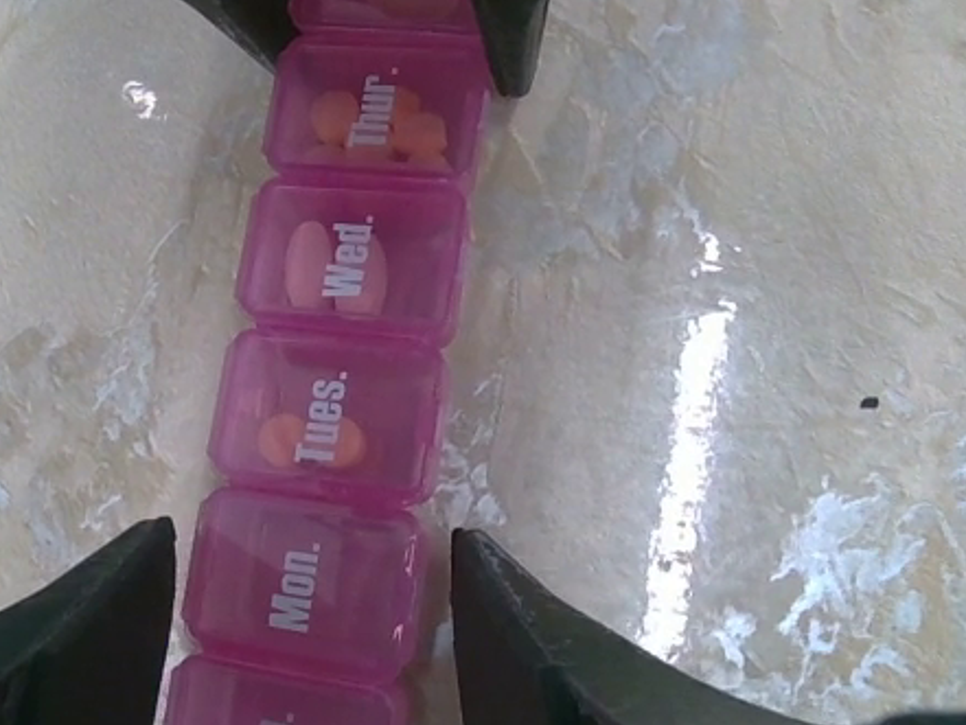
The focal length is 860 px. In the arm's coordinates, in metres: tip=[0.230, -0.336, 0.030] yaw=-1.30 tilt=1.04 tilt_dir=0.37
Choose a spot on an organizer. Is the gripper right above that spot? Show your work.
Organizer: at (323, 423)
Where the gripper would land: (310, 548)
Gap right in the picture ≈ 0.003 m
Gap up in the picture ≈ 0.021 m
Picture right, in the arm's axes = (cos(yaw), sin(yaw)) = (cos(-1.30), sin(-1.30)) = (0.267, -0.964)
Picture up, in the arm's axes = (-sin(yaw), cos(yaw)) = (0.964, 0.267)
Move = gap right * picture right + gap up * picture up = 0.003 * (0.267, -0.964) + 0.021 * (0.964, 0.267) = (0.021, 0.003) m
New position = tip + move = (0.230, -0.336) + (0.021, 0.003) = (0.251, -0.333) m
Length of the move = sqrt(0.021^2 + 0.003^2) = 0.021 m
Lined up (within 0.02 m)? 0.021 >= 0.02, so no
